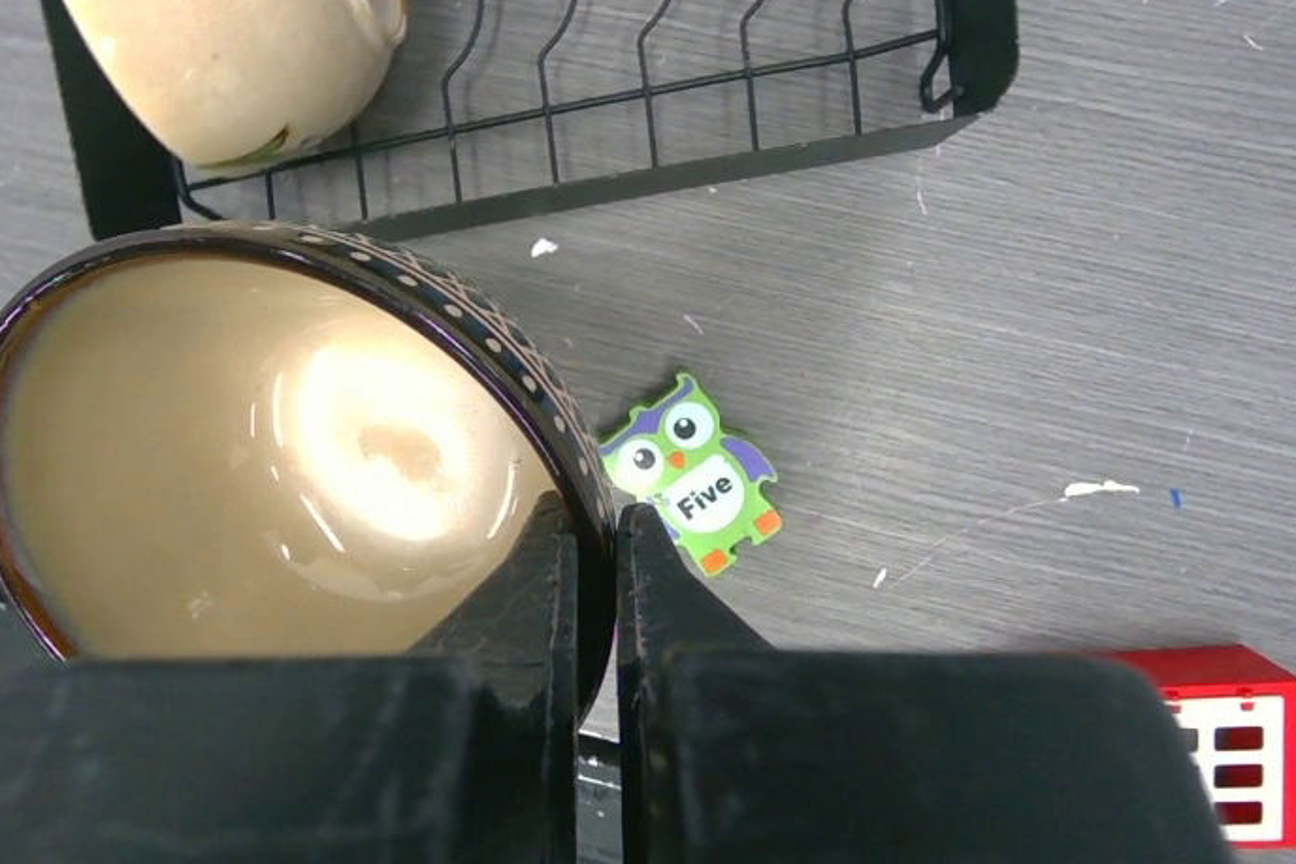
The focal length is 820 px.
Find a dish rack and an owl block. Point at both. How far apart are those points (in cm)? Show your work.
Dish rack: pixel (842, 59), depth ≈ 27.7 cm
Owl block: pixel (692, 469), depth ≈ 30.4 cm
Difference across the image ≈ 15.0 cm
Depth difference = 30.4 - 27.7 = 2.7 cm
Distance = √(difference across the image² + depth difference²) = √(15.0² + 2.7²) = 15.2 cm
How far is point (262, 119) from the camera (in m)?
0.23
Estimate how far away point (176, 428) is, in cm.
15.9
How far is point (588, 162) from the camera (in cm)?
30.9
